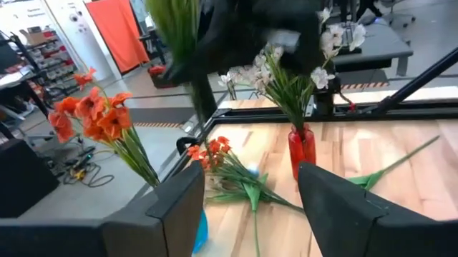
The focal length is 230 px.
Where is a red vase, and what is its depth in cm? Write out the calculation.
Location: (303, 153)
Edge pixels: (289, 153), (315, 150)
Apparent size = sqrt((315 - 289)^2 + (153 - 150)^2) = 26 px
Real size: about 5.1 cm
Distance from the camera = focal length * real size / apparent size = 230 * 5.1 / 26 = 45.1 cm
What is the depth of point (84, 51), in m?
4.99
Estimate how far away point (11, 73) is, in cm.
245.1
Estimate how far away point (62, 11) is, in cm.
458.8
